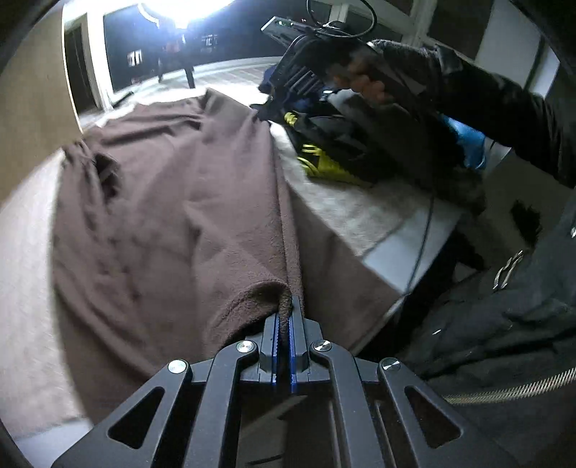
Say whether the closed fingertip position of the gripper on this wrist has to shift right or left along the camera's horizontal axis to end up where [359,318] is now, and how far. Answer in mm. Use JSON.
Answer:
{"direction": "right", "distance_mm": 64}

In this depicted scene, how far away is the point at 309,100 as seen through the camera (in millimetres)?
327

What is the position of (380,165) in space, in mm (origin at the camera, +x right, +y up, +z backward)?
(134, 111, -281)

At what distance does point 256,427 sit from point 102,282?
0.578 feet

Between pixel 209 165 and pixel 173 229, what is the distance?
0.303ft

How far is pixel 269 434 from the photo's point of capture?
0.12 metres

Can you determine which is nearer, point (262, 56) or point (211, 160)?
point (211, 160)

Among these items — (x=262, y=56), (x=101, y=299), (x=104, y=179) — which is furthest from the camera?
(x=262, y=56)

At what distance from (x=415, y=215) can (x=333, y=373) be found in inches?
11.07

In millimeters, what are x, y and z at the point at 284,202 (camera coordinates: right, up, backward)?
(-1, 34, -184)

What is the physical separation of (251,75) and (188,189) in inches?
20.86

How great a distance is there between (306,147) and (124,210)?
0.25 m

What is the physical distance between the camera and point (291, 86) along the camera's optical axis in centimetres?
21.6

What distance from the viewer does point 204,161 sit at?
24.2 centimetres

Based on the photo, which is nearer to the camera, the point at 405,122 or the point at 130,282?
the point at 130,282

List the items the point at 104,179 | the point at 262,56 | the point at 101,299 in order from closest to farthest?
the point at 101,299
the point at 104,179
the point at 262,56

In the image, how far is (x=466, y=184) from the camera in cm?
30.0

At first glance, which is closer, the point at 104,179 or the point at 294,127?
the point at 104,179

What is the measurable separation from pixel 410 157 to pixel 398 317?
0.23 meters

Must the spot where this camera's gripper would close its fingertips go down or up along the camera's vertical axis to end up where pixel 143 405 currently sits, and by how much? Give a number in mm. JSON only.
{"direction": "down", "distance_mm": 19}

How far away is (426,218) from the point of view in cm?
27.7

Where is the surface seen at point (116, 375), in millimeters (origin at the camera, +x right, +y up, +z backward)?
(-126, -98, -106)

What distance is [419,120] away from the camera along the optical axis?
0.854ft

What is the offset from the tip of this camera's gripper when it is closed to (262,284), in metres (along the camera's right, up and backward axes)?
(-0.012, 0.013, 0.016)

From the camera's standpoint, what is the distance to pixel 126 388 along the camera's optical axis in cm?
10.5

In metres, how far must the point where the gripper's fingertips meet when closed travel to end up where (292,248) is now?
0.04

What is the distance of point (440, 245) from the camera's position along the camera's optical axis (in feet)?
0.84
